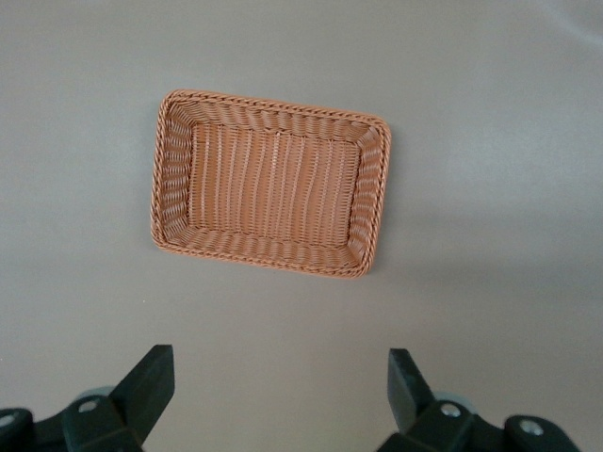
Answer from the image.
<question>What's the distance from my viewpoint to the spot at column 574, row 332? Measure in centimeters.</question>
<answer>Roughly 61.6 centimeters.</answer>
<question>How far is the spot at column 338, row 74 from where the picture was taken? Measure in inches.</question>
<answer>Roughly 22.9 inches.</answer>
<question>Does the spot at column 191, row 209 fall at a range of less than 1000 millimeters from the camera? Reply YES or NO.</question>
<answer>YES.</answer>
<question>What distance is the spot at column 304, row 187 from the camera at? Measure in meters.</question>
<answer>Roughly 0.599 meters.</answer>
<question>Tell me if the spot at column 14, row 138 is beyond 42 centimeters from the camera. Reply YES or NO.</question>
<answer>YES.</answer>
